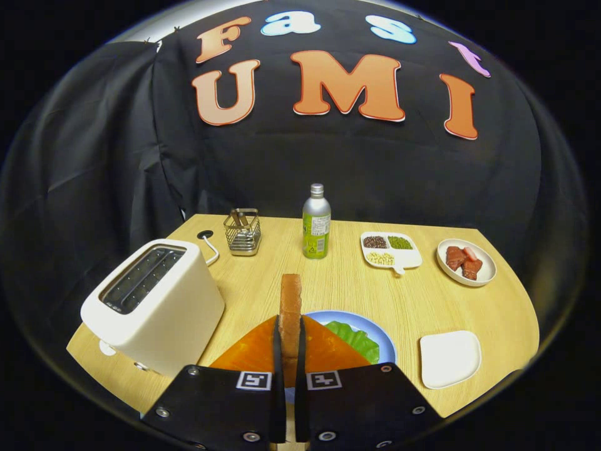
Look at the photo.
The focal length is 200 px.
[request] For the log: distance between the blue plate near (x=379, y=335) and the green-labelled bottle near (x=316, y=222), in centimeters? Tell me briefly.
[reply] About 29.4 cm.
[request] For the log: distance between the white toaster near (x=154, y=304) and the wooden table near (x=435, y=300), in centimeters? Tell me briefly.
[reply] About 50.2 cm.
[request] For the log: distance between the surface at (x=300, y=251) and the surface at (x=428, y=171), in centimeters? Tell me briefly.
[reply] About 54.5 cm.
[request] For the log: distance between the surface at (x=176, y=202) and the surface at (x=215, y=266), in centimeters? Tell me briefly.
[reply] About 63.4 cm.
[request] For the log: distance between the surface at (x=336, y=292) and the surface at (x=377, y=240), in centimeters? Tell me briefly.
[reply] About 24.3 cm.
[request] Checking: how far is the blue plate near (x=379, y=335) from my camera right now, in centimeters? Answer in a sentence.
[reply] The depth is 26.8 cm.
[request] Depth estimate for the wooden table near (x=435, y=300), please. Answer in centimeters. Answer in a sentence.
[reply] I'd say 34.9 cm.
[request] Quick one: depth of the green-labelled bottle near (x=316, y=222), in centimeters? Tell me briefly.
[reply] Looks like 45.3 cm.
